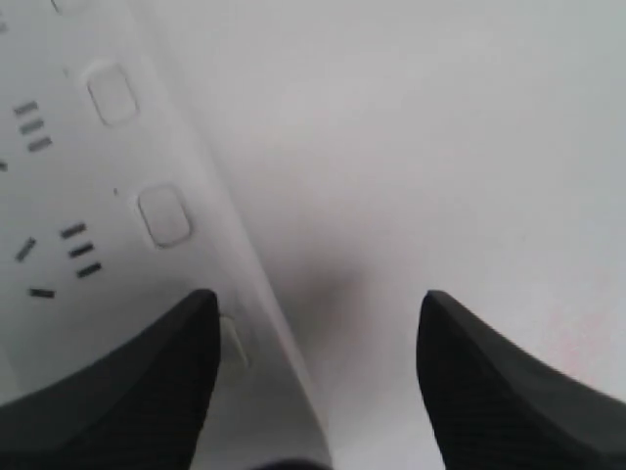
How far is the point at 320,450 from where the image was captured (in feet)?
0.477

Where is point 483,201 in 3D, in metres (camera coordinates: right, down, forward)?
(0.057, -0.005, 0.161)

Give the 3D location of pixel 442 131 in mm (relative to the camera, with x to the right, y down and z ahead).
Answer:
(45, -29, 166)

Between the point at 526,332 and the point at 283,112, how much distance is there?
10.8cm

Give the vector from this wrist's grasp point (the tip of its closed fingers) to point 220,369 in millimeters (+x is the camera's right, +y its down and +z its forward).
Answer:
(-27, 9, 13)

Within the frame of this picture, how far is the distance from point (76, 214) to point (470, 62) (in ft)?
0.450

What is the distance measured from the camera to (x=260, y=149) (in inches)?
6.56

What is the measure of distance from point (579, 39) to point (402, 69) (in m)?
0.062

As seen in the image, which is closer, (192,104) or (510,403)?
(510,403)

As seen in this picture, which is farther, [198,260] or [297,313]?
[297,313]

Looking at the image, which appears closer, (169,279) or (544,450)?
(544,450)

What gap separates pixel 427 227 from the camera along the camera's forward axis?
0.527 ft

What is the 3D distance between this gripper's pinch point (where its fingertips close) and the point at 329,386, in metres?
0.040

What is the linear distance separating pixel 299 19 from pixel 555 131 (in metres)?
0.097

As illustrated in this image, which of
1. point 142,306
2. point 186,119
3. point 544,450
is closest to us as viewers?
point 544,450

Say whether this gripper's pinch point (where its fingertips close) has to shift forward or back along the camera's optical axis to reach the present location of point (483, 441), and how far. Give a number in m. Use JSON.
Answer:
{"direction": "back", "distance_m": 0.038}

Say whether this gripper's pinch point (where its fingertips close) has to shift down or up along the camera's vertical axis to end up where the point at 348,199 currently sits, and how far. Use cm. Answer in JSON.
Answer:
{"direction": "up", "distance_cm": 3.9}

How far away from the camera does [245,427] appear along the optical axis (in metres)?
0.134

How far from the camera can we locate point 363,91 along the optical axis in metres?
0.169

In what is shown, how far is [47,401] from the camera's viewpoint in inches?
2.64

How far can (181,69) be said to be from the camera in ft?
0.563

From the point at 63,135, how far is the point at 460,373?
125 mm

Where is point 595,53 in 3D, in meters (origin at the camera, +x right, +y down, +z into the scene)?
(0.098, -0.056, 0.168)

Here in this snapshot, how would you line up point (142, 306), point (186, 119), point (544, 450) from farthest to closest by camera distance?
point (186, 119) → point (142, 306) → point (544, 450)

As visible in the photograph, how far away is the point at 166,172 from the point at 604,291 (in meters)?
0.141

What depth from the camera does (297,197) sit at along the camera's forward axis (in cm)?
16.4

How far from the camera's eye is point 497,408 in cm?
7.6
